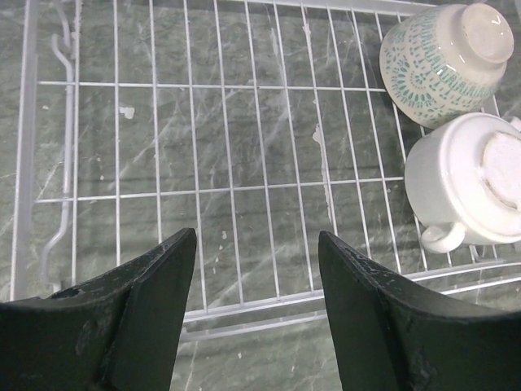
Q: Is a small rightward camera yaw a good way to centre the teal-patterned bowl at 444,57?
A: Yes.
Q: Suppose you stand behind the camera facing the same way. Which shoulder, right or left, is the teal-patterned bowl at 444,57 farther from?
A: Left.
